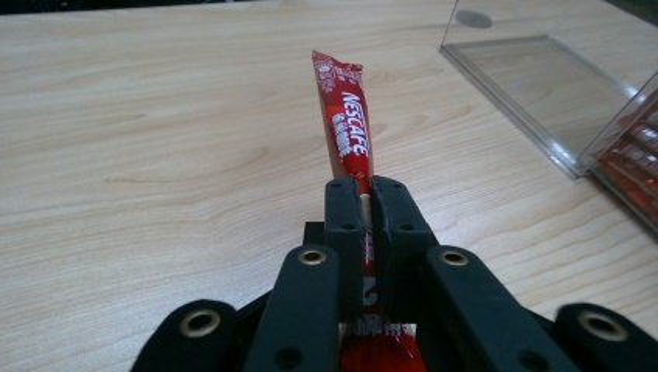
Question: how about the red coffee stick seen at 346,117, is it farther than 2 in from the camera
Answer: Yes

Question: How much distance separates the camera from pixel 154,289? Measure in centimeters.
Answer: Pixel 154,289 lies at roughly 16.1 cm from the camera.

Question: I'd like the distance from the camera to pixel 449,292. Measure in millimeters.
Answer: The camera sees pixel 449,292 at a depth of 59 mm.

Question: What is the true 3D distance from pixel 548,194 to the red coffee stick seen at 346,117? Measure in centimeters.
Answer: In the real scene, pixel 548,194 and the red coffee stick seen at 346,117 are separated by 17.3 cm, point to point.

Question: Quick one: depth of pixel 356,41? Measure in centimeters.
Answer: The range from the camera to pixel 356,41 is 33.9 cm.

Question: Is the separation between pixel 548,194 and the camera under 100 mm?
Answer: No

